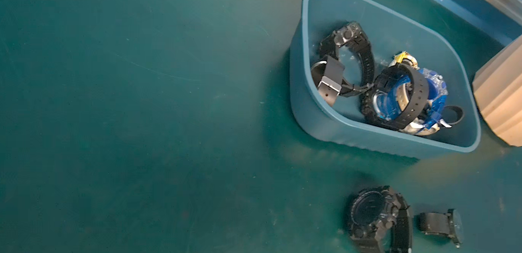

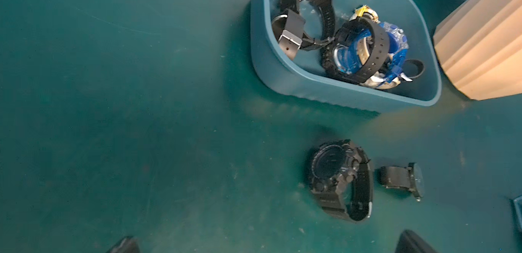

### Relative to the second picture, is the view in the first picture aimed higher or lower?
higher

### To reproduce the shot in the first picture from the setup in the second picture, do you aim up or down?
up

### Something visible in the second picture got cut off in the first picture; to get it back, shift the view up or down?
down

